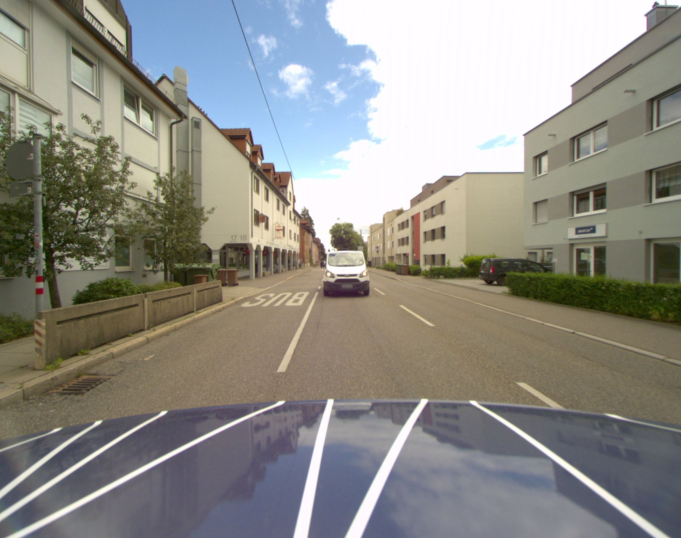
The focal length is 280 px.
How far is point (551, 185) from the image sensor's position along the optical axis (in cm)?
1572

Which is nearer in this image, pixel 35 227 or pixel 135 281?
pixel 35 227

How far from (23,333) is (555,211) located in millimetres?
21211

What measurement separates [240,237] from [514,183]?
24.3 meters

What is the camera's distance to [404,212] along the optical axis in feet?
170

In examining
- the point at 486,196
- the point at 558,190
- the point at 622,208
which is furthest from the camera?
the point at 486,196

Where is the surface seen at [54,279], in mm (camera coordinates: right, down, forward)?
(-6300, 232, 5882)

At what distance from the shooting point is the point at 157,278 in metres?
11.9

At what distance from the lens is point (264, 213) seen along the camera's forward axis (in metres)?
25.1

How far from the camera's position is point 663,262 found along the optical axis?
496 inches

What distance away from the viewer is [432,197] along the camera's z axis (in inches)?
1350

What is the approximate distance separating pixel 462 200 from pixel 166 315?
86.4 ft

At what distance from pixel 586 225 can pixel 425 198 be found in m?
28.2

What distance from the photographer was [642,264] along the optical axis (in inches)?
447

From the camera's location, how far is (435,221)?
110 ft

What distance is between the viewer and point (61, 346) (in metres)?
4.03

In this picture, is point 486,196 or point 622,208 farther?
point 486,196

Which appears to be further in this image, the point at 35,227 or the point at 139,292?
the point at 139,292

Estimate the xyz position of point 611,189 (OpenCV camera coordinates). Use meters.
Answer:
(11.79, -3.48, 12.48)

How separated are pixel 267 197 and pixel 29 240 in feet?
71.9

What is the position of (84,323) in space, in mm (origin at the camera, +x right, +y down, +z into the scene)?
(-4184, 880, 4406)

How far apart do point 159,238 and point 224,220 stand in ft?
38.4

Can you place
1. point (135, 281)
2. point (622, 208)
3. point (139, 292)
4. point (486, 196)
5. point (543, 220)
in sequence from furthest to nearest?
point (486, 196)
point (543, 220)
point (622, 208)
point (135, 281)
point (139, 292)
